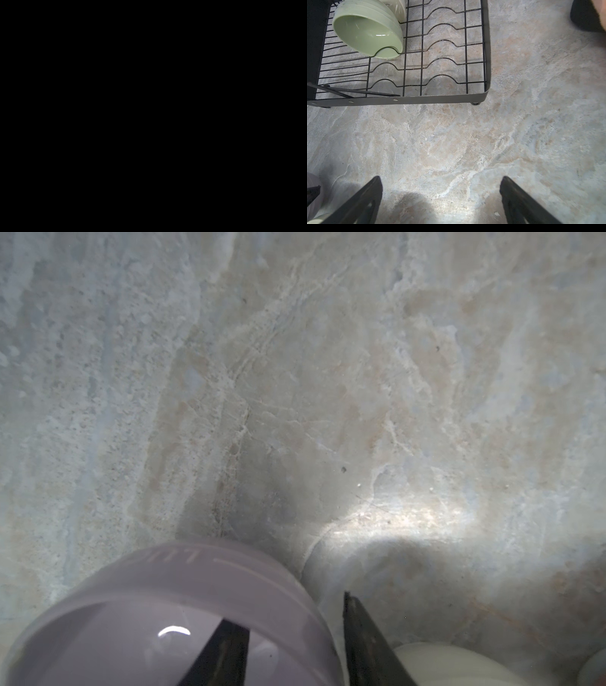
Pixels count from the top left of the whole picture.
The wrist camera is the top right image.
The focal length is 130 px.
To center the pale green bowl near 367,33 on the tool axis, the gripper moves one hundred fifty-nine millimetres left and one hundred nine millimetres up.
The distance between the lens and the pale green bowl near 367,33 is two hundred sixty-three millimetres.
